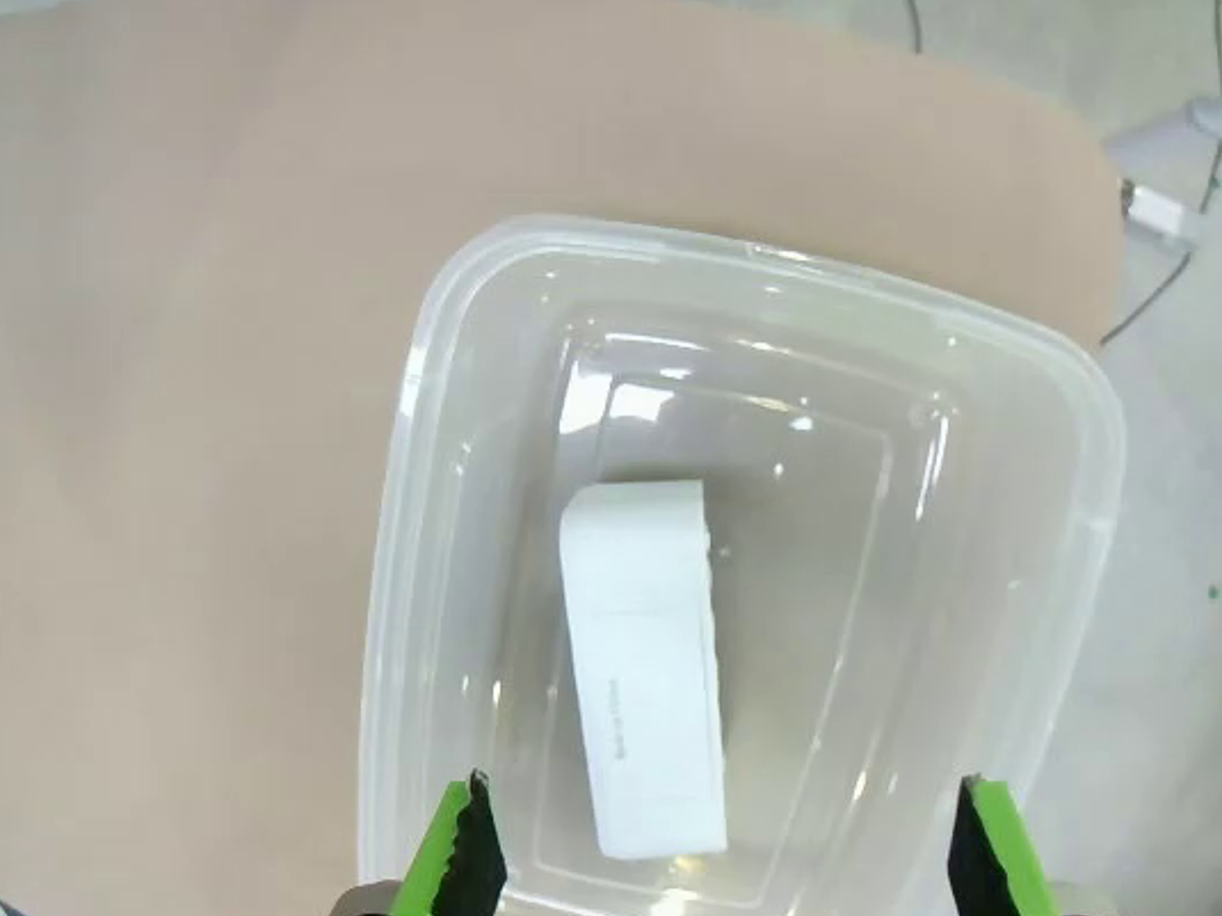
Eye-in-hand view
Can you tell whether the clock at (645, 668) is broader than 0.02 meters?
yes
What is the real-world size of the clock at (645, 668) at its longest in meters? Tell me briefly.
close to 0.139 meters
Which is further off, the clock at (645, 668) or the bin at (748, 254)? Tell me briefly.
My answer is the clock.
